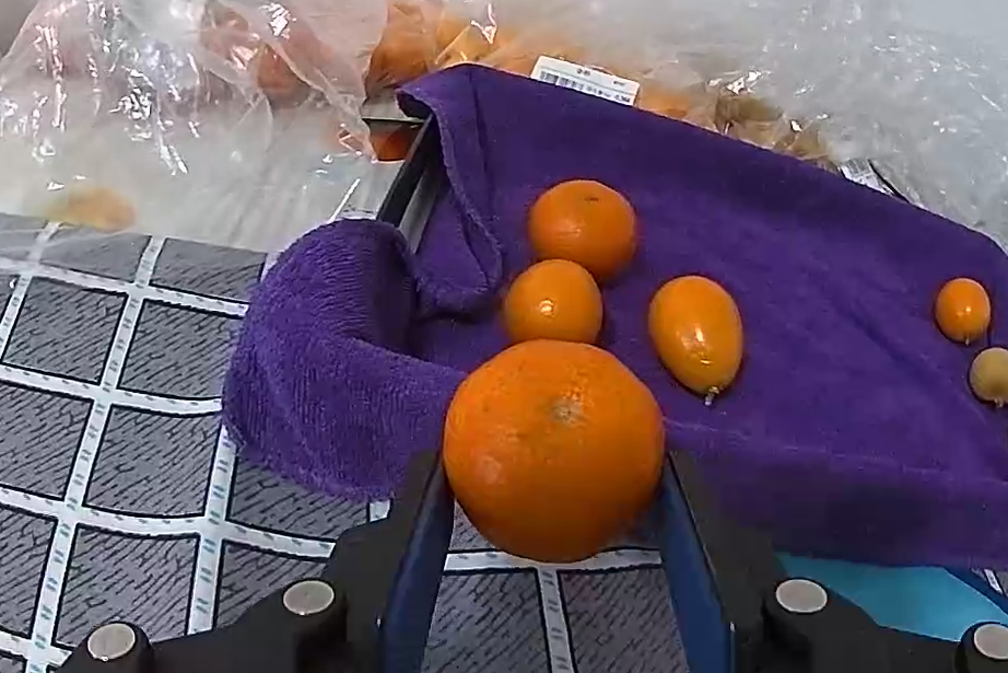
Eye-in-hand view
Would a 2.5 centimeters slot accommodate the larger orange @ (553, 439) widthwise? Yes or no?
no

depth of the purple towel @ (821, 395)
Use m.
Relative to the camera, the purple towel @ (821, 395) sits at a depth of 0.239 meters.

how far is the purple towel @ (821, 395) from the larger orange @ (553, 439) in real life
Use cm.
The segment joining the larger orange @ (553, 439) and the purple towel @ (821, 395) has a length of 16.9 centimeters.

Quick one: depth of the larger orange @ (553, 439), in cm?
The larger orange @ (553, 439) sits 10.4 centimeters from the camera.

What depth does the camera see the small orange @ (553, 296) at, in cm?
The small orange @ (553, 296) has a depth from the camera of 20.2 centimeters.

